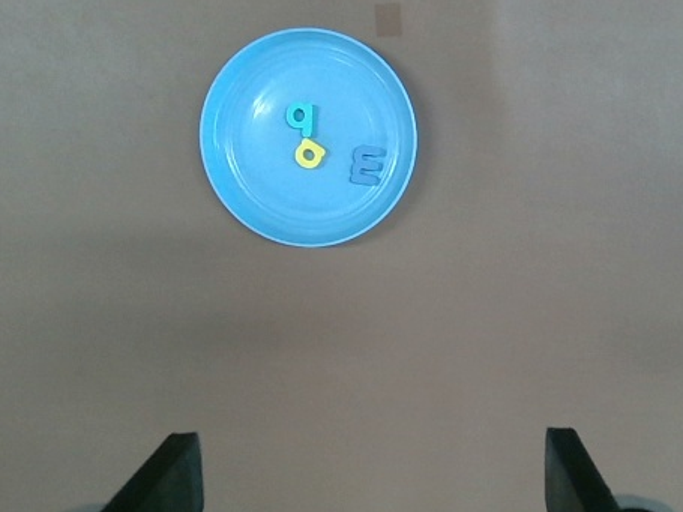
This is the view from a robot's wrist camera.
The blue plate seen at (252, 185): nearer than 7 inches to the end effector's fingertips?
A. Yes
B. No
B.
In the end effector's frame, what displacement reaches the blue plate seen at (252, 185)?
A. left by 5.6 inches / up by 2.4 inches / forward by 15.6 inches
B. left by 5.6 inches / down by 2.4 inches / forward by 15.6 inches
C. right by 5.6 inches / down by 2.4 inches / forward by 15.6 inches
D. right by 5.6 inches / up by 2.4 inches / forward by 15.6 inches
A.
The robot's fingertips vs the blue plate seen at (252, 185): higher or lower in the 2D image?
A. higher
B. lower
B.
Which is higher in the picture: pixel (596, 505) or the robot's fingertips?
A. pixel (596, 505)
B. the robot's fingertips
B.
